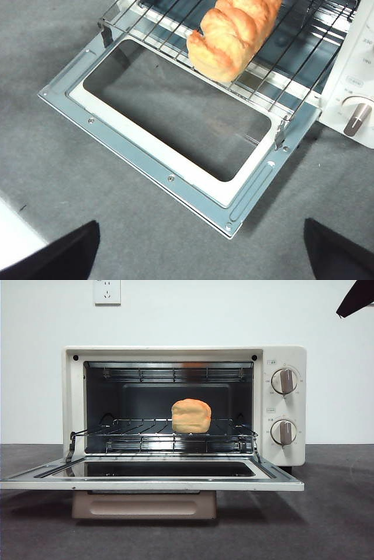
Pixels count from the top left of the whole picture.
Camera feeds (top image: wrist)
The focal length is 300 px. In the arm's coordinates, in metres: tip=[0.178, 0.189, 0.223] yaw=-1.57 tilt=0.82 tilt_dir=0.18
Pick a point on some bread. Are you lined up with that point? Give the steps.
Bread: pixel (232, 33)
Going straight down, the gripper lands at: (237, 269)
Gap right in the image ≈ 0.013 m
Gap up in the image ≈ 0.184 m
Image right, in the arm's axes = (cos(yaw), sin(yaw)) = (cos(-1.57), sin(-1.57)) = (0.001, -1.000)
Image up, in the arm's axes = (-sin(yaw), cos(yaw)) = (1.000, 0.001)
Move = gap right * image right + gap up * image up = 0.013 * (0.001, -1.000) + 0.184 * (1.000, 0.001) = (0.184, -0.013) m
New position = tip + move = (0.178, 0.189) + (0.184, -0.013) = (0.362, 0.176) m
Length of the move = sqrt(0.184^2 + (-0.013)^2) = 0.184 m
Lined up (within 0.02 m)? 0.184 >= 0.02, so no
